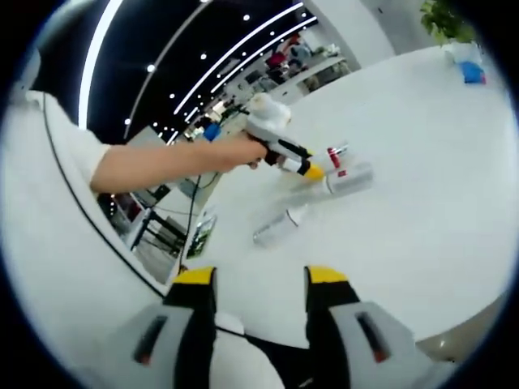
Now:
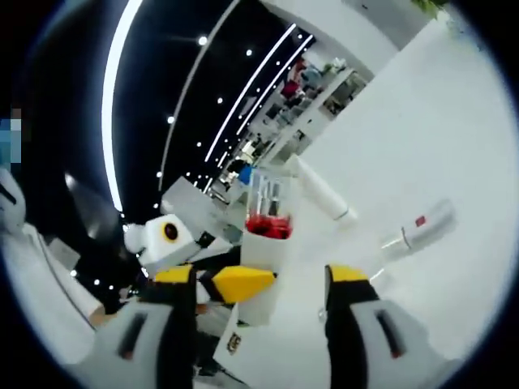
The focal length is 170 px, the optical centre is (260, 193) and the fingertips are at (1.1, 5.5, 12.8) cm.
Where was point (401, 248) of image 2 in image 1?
[324, 191]
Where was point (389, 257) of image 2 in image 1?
[314, 197]
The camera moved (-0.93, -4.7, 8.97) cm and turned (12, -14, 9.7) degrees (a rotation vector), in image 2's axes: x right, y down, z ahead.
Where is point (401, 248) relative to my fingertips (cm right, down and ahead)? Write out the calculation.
Same point in image 1: (324, 191)
Lens distortion: too large to triangulate
Depth: about 16.3 cm
Right of the camera: about 19.1 cm
Down from the camera: about 7.5 cm
Offset = (right, down, depth) - fingertips = (19.1, 7.5, 16.3) - (1.1, 5.5, 12.8) = (18.0, 2.0, 3.5) cm
Would the fingertips close on that exact spot? no
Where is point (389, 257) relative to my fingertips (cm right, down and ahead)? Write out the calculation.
Same point in image 1: (314, 197)
Lens distortion: too large to triangulate
Depth: about 18.3 cm
Right of the camera: about 18.9 cm
Down from the camera: about 9.4 cm
Offset = (right, down, depth) - fingertips = (18.9, 9.4, 18.3) - (1.1, 5.5, 12.8) = (17.8, 3.9, 5.5) cm
Would the fingertips close on that exact spot? no
